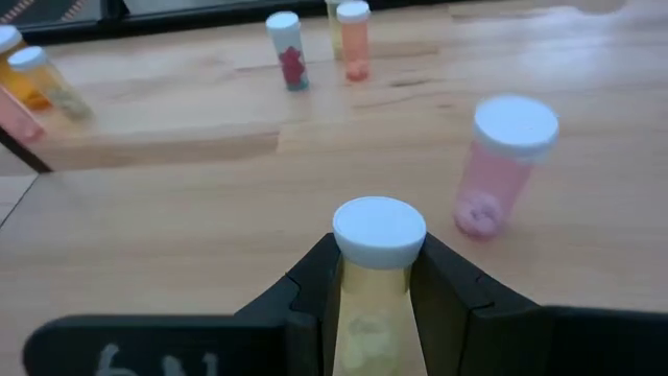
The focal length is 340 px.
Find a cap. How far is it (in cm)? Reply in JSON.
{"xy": [379, 225], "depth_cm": 9.7}
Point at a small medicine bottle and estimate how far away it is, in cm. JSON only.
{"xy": [358, 24], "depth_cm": 27.9}
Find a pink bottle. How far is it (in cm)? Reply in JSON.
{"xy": [516, 126], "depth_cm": 11.2}
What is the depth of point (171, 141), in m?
0.293
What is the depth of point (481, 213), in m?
0.148
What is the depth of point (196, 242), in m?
0.223
